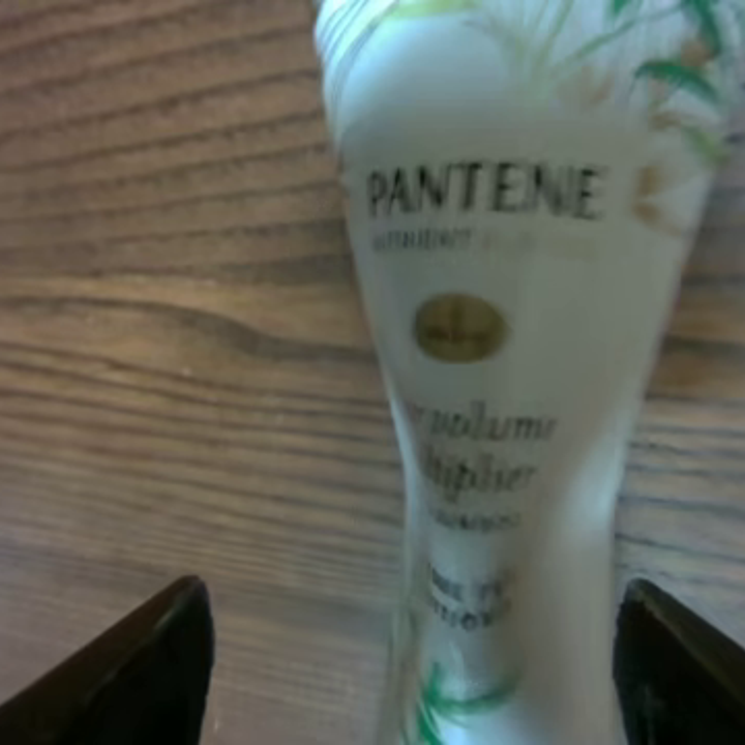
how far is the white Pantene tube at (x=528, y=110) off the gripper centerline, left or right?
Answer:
right 0.014 metres
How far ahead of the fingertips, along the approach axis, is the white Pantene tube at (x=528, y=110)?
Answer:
0.014 metres
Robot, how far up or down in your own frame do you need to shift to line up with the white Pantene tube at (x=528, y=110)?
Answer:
up 0.066 metres
